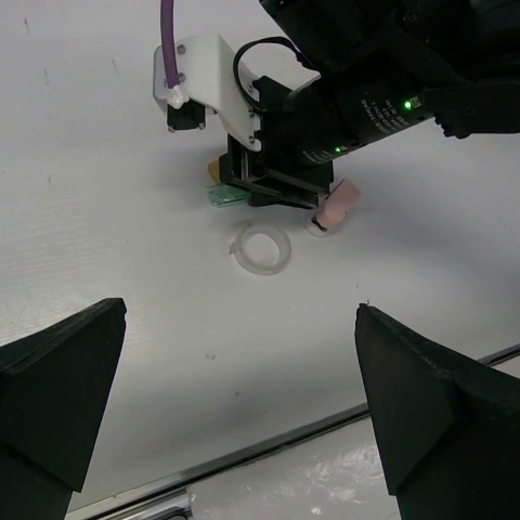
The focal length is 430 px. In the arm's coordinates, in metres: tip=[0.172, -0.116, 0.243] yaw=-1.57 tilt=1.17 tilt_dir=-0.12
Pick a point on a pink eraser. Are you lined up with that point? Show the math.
Pink eraser: at (342, 199)
Going straight down, the gripper lands at: (170, 351)
Error right in the picture ~ 0.150 m
Error up in the picture ~ 0.144 m
Picture right, in the arm's axes = (cos(yaw), sin(yaw)) = (cos(-1.57), sin(-1.57)) = (0.001, -1.000)
Picture up, in the arm's axes = (-sin(yaw), cos(yaw)) = (1.000, 0.001)
Move = error right * picture right + error up * picture up = 0.150 * (0.001, -1.000) + 0.144 * (1.000, 0.001) = (0.144, -0.150) m
Goal = tip + move = (0.172, -0.116) + (0.144, -0.150) = (0.316, -0.266) m
Distance to move = sqrt(0.144**2 + (-0.150)**2) = 0.208 m
Lined up (within 0.02 m)? 0.208 >= 0.02, so no
